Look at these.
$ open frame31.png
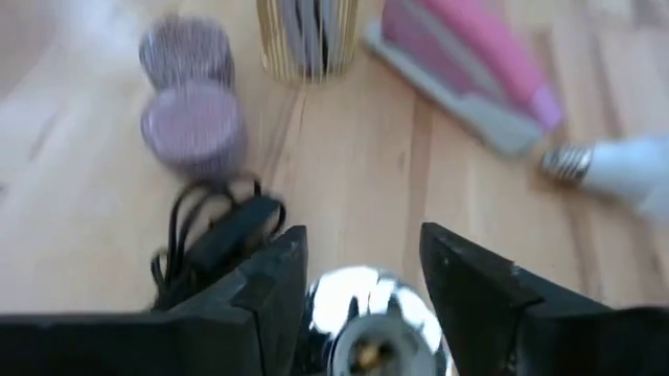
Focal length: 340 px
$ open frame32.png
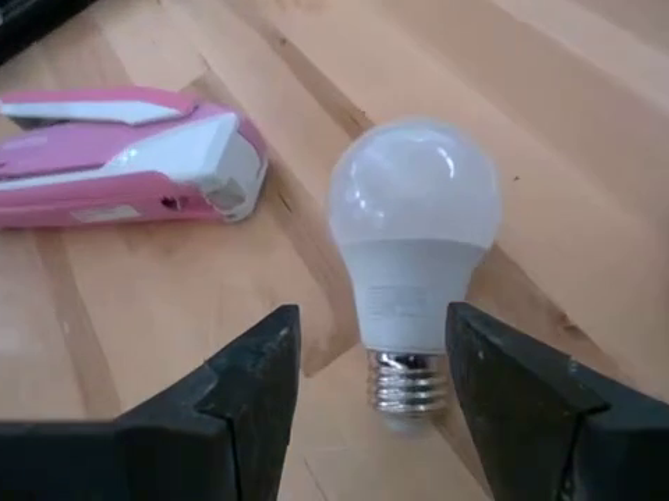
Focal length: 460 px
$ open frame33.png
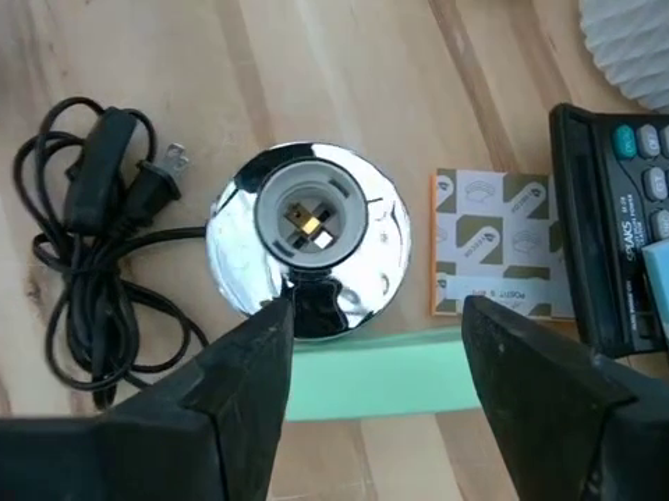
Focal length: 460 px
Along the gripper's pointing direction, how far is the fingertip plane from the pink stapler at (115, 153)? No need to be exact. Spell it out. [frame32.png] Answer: one hundred nine millimetres
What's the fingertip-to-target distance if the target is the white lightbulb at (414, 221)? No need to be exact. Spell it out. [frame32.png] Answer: thirty-eight millimetres
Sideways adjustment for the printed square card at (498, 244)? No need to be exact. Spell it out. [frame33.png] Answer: seventy-one millimetres to the right
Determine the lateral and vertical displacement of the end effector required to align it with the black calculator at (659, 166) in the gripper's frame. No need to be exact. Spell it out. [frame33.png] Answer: one hundred forty-eight millimetres to the right / seventeen millimetres up
